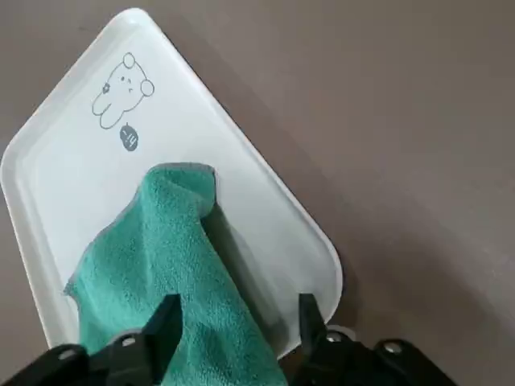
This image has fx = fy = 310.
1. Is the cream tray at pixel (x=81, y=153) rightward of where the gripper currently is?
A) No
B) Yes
A
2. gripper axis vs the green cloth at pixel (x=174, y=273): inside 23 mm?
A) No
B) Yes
A
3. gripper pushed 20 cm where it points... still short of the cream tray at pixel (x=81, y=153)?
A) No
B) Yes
A
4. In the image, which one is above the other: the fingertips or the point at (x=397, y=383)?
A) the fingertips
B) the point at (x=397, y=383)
A
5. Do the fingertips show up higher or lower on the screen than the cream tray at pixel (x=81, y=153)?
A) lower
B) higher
A
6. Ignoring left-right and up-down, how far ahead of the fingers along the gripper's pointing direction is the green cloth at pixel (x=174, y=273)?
0.6 cm
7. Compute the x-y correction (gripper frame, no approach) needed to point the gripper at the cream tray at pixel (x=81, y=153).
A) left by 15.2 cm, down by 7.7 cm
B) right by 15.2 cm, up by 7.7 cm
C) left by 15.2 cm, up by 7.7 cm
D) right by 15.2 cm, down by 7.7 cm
C
